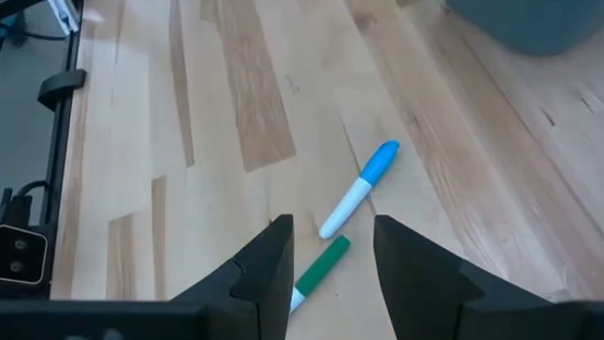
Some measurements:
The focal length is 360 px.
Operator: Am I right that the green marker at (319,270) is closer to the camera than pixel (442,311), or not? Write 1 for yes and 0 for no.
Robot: 0
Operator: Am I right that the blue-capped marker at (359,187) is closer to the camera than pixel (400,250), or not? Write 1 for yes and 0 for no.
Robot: 0
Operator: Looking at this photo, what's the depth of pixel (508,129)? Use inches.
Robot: 10 in
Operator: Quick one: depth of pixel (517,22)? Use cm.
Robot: 25 cm
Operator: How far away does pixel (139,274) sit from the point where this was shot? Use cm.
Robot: 27 cm
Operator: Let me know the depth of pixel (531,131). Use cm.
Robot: 25 cm
